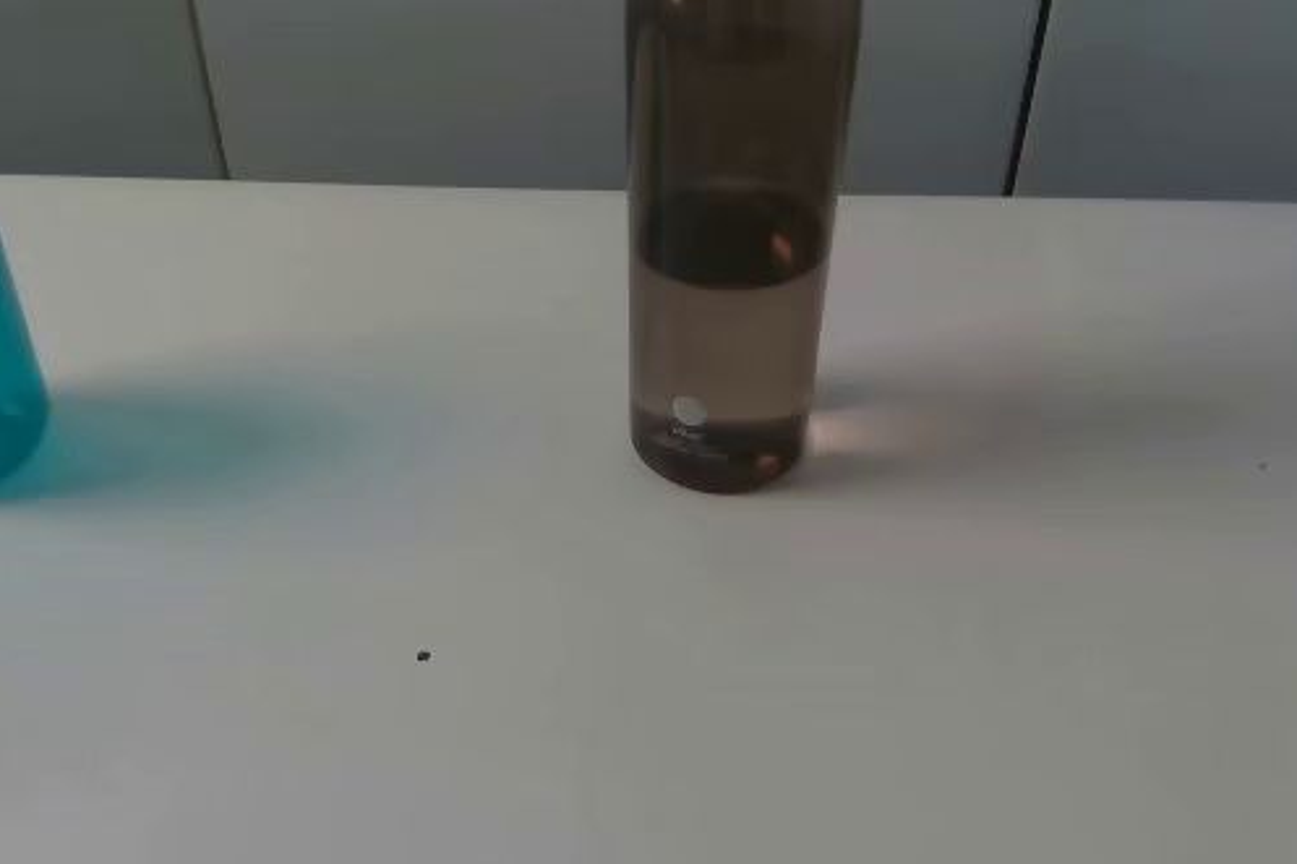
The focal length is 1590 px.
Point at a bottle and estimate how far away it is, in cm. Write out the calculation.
Location: (737, 288)
Edge pixels: (630, 246), (831, 246)
Span in the image = 831 - 630 = 201 px
Actual span ~ 6.1 cm
Distance from the camera = focal length * actual span / span in the image = 1590 * 6.1 / 201 = 48.3 cm
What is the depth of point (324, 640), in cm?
50.3
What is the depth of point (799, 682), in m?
0.48
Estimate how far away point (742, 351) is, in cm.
49.7
